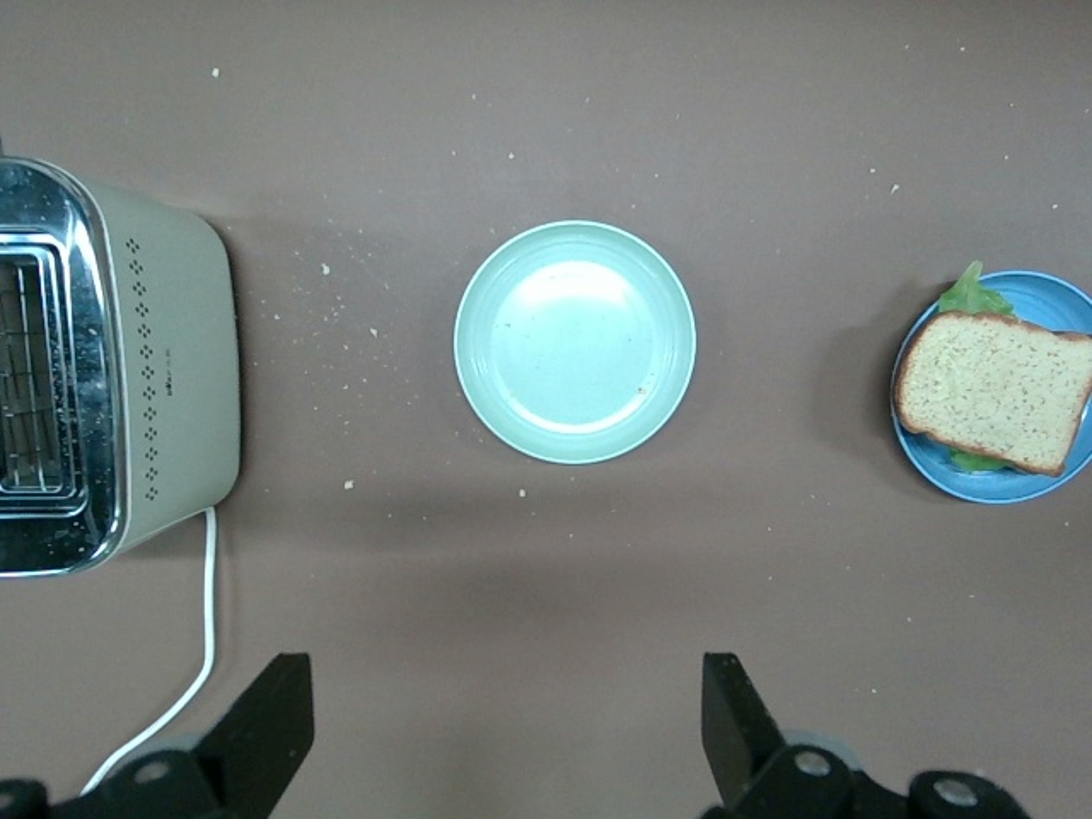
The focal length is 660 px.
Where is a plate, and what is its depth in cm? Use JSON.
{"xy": [574, 323], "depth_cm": 55.6}
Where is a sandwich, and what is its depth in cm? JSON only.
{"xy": [995, 384], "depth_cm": 51.0}
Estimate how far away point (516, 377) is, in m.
0.560
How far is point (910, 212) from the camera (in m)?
0.555
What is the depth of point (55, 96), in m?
0.532
